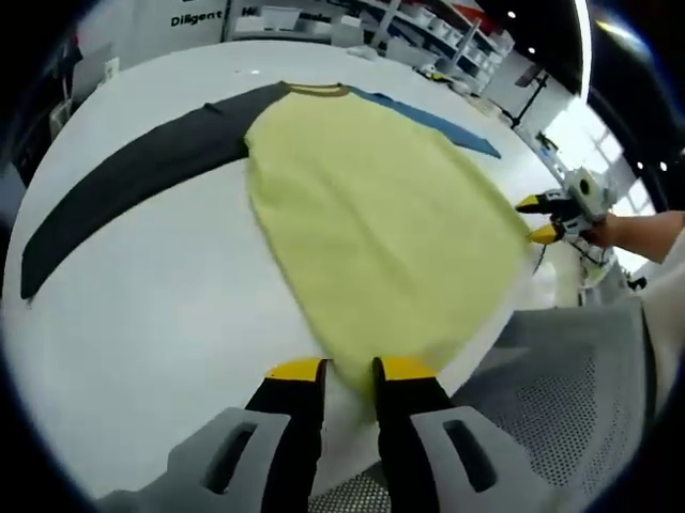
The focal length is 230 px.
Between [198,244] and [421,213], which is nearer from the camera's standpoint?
[198,244]

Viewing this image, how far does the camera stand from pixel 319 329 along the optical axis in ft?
0.44

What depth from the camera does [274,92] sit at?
0.890ft

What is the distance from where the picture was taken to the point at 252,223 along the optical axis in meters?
0.16

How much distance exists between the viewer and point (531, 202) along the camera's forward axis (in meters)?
0.27

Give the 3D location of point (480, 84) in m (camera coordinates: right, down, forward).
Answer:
(2.736, -3.508, 3.049)

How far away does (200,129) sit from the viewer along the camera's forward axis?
7.40 inches

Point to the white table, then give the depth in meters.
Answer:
(161, 310), 0.106 meters

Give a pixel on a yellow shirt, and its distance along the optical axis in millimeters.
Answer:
[375, 203], 207 millimeters

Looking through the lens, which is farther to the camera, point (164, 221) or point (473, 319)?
point (473, 319)

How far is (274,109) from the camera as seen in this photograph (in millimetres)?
240

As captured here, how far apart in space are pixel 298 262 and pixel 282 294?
26 mm

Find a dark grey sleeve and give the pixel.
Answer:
(128, 182)

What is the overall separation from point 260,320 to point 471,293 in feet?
0.60

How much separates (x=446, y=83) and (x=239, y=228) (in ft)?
5.04

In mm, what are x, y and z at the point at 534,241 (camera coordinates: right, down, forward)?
(282, -22, 255)

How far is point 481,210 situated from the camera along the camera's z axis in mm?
275

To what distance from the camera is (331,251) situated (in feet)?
0.55

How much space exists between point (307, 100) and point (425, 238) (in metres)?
0.26

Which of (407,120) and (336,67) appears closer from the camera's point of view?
(407,120)

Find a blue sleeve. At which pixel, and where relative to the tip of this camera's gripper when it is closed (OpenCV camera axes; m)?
[439, 120], offset (0.223, -0.373, 0.314)
